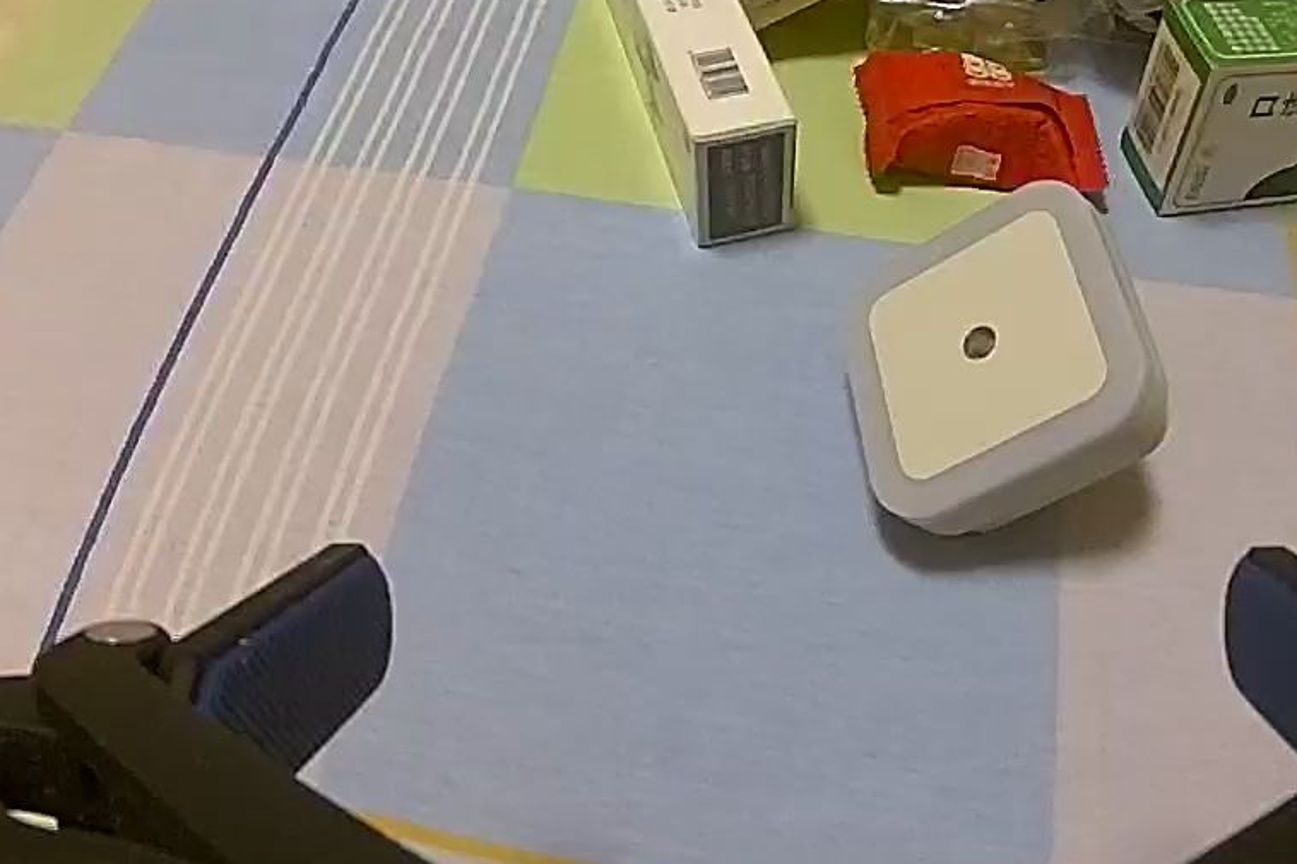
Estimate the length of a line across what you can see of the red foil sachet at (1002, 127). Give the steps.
True size ≈ 6.9 cm
Endpoints: (860, 116), (1099, 136)
Size in the image = sqrt((1099 - 860)^2 + (136 - 116)^2) = 240 px
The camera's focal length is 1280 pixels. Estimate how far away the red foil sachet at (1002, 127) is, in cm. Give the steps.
Depth = focal length * true size / size in the image = 1280 * 6.9 / 240 = 36.8 cm
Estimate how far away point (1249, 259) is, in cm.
34.4
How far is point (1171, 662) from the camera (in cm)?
26.5
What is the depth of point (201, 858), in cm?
6.5
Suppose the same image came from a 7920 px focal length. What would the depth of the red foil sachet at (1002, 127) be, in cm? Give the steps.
Depth = focal length * true size / size in the image = 7920 * 6.9 / 240 = 227.7 cm
